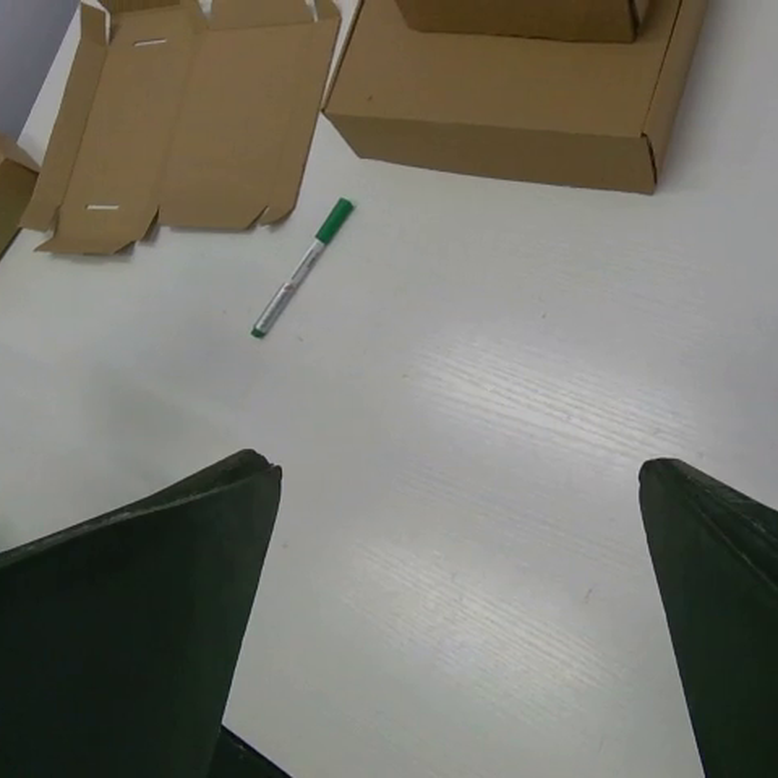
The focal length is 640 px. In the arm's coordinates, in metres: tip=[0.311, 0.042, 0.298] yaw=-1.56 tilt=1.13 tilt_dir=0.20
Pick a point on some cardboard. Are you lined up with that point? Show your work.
Cardboard: pixel (545, 112)
Where the gripper would land if lowered straight down: (624, 508)
Error right in the image ≈ -0.031 m
Error up in the image ≈ 0.260 m
Image right, in the arm's axes = (cos(yaw), sin(yaw)) = (cos(-1.56), sin(-1.56)) = (0.011, -1.000)
Image up, in the arm's axes = (-sin(yaw), cos(yaw)) = (1.000, 0.011)
Move = error right × image right + error up × image up = -0.031 × (0.011, -1.000) + 0.260 × (1.000, 0.011) = (0.260, 0.034) m
New position = tip + move = (0.311, 0.042) + (0.260, 0.034) = (0.571, 0.076) m
Length of the move = √(0.260² + 0.034²) = 0.262 m
Lined up (within 0.02 m)? 0.262 ≥ 0.02, so no
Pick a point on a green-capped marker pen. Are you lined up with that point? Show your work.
Green-capped marker pen: pixel (344, 206)
Where the gripper would land if lowered straight down: (624, 508)
Error right in the image ≈ -0.219 m
Error up in the image ≈ 0.252 m
Image right, in the arm's axes = (cos(yaw), sin(yaw)) = (cos(-1.56), sin(-1.56)) = (0.011, -1.000)
Image up, in the arm's axes = (-sin(yaw), cos(yaw)) = (1.000, 0.011)
Move = error right × image right + error up × image up = -0.219 × (0.011, -1.000) + 0.252 × (1.000, 0.011) = (0.250, 0.222) m
New position = tip + move = (0.311, 0.042) + (0.250, 0.222) = (0.561, 0.264) m
Length of the move = √(0.250² + 0.222²) = 0.334 m
Lined up (within 0.02 m)? 0.334 ≥ 0.02, so no
